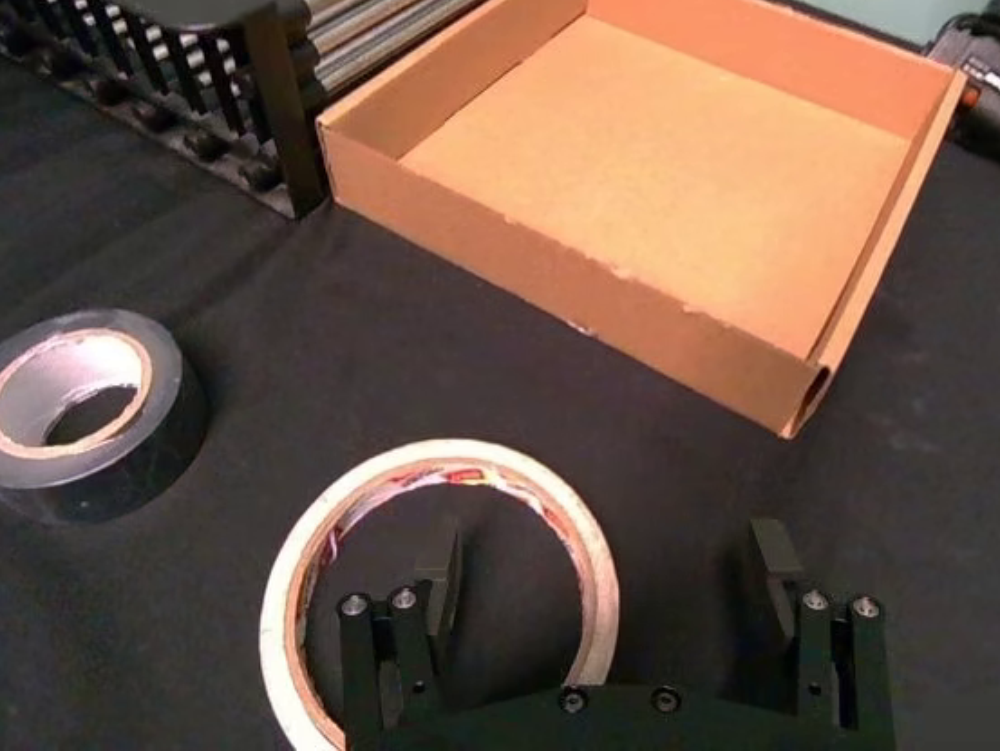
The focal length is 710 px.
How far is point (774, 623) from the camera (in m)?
0.156
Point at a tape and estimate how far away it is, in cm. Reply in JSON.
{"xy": [91, 478], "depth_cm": 18.5}
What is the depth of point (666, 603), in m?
0.198
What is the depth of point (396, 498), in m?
0.211
